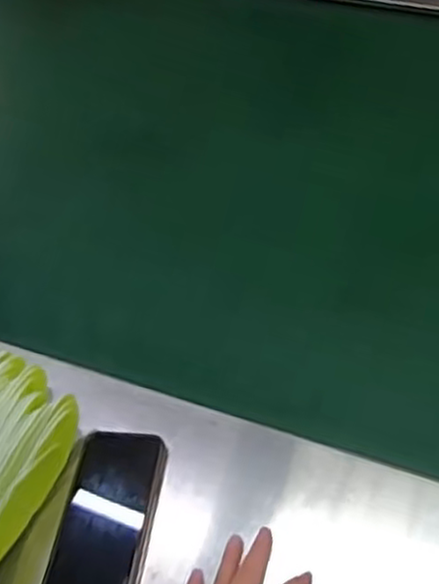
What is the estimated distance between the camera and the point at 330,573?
2.012 ft

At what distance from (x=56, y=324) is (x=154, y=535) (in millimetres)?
274

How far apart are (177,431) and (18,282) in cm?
30.5

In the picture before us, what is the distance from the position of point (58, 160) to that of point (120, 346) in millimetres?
451

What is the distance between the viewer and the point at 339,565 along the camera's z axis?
24.26 inches

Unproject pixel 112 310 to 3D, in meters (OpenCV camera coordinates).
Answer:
(-0.120, 0.015, 0.810)

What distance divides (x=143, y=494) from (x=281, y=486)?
0.411ft

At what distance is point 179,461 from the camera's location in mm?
688

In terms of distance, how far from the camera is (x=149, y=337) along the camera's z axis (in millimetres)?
784

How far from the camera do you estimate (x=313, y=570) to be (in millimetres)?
618

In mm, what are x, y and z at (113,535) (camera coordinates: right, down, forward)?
(-88, 205, 641)

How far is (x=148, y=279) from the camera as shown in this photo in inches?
32.84

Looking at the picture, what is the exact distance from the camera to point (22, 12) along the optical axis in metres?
1.427

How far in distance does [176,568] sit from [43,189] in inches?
23.60

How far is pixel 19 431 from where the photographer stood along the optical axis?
0.634m

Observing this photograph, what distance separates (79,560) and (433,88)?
27.08 inches

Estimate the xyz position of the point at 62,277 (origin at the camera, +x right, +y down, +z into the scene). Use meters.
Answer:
(-0.188, -0.024, 0.862)

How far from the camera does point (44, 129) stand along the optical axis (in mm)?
1199
